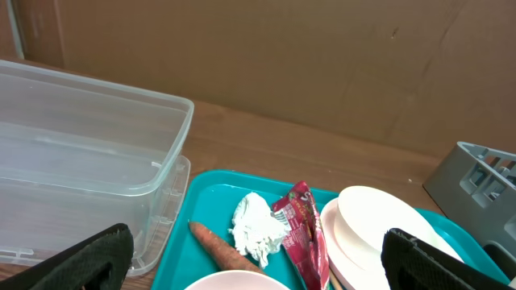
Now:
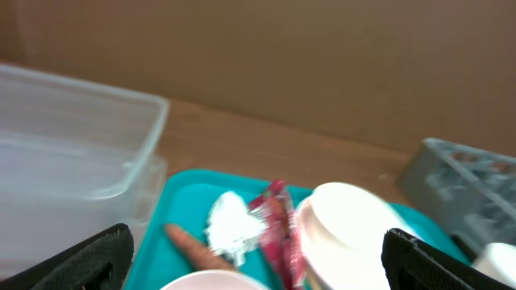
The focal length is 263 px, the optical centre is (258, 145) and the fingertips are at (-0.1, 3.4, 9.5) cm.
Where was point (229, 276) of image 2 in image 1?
[254, 277]
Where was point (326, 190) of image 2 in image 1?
[351, 193]
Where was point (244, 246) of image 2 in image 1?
[268, 247]
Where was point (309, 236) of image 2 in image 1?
[333, 239]
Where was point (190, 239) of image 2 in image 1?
[215, 239]
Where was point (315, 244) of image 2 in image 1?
[339, 248]
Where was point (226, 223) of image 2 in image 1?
[251, 224]
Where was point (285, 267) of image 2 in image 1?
[309, 271]
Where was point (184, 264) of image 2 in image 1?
[209, 263]
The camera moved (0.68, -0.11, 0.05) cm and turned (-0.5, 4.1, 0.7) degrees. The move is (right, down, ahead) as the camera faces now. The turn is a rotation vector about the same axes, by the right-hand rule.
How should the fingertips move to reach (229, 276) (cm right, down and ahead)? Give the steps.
In image 1: (254, 277)
Lens distortion: small
Corrected for the turn = (254, 277) rotated by (0.5, -4.1, -0.7) degrees = (237, 275)
Shift in x = 237 − 229 = 8 px, too small to triangulate
Depth ≈ 21.2 cm
Right of the camera = (x − centre x) × depth ÷ focal length = (229 − 258) × 21.2 ÷ 263 = -2.3 cm
Down from the camera = (y − centre y) × depth ÷ focal length = (276 − 145) × 21.2 ÷ 263 = 10.6 cm
From the fingertips = (right, down, depth) − fingertips = (-2.3, 10.6, 21.2) − (-0.1, 3.4, 9.5) = (-2.2, 7.2, 11.7) cm
Would the fingertips close on that exact spot? no
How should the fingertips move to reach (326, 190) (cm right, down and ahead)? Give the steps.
In image 1: (351, 193)
Lens distortion: small
Corrected for the turn = (351, 193) rotated by (0.5, -4.1, -0.7) degrees = (331, 189)
Shift in x = 331 − 326 = 5 px, too small to triangulate
Depth ≈ 34.3 cm
Right of the camera = (x − centre x) × depth ÷ focal length = (326 − 258) × 34.3 ÷ 263 = 8.9 cm
Down from the camera = (y − centre y) × depth ÷ focal length = (190 − 145) × 34.3 ÷ 263 = 5.9 cm
From the fingertips = (right, down, depth) − fingertips = (8.9, 5.9, 34.3) − (-0.1, 3.4, 9.5) = (9.0, 2.5, 24.8) cm
Would the fingertips close on that exact spot? no
